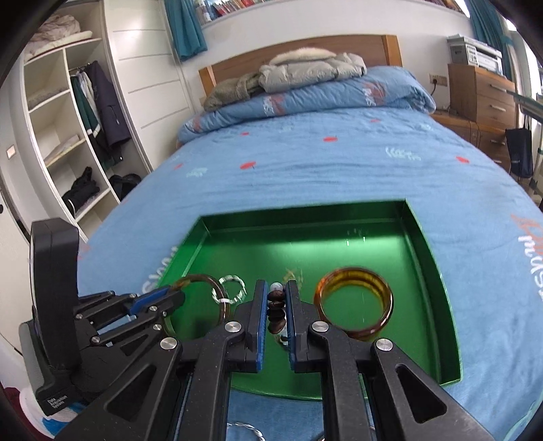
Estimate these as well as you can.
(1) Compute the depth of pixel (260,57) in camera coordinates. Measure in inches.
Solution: 45.3in.
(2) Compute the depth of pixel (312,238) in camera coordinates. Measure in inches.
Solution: 10.3in.
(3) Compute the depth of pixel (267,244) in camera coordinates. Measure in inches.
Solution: 10.7in.
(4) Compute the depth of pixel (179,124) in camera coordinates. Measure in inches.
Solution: 57.1in.
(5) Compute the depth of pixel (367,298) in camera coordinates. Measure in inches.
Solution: 7.2in.
